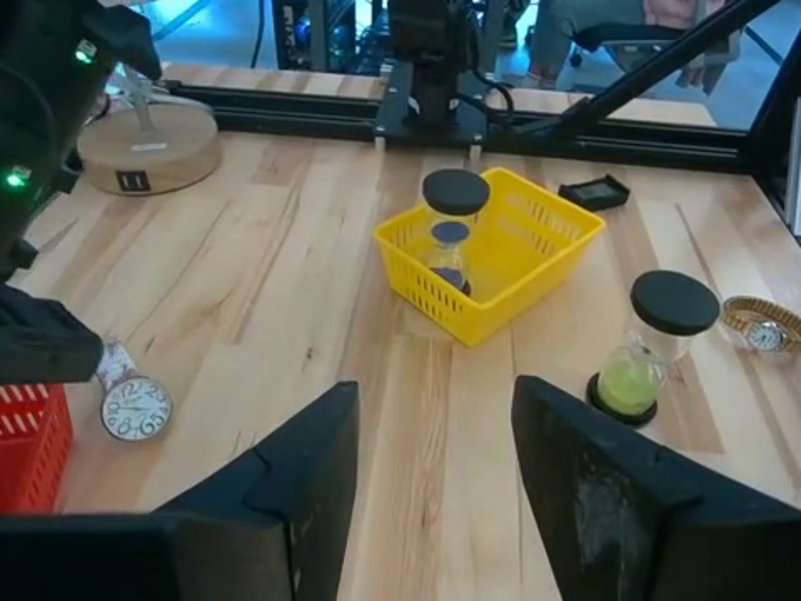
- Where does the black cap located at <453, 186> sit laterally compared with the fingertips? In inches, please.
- Looks like 1.2 inches right.
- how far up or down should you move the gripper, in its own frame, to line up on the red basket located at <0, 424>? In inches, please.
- Shift 4.8 inches down.
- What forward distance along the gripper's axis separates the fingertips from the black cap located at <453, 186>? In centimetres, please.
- 27.9 centimetres along the approach axis.
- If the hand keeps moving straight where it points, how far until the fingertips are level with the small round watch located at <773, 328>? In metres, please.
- 0.278 metres ahead.
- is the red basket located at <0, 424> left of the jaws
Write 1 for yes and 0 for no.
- 1
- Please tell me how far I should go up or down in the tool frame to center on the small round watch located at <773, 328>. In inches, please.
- Go 3.9 inches down.
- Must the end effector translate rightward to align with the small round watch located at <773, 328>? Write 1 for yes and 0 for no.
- 1
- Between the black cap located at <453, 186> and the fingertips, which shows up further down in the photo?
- In the photo, the fingertips appear further down.
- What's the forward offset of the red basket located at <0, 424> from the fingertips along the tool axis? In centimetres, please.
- Estimated 18.1 centimetres.
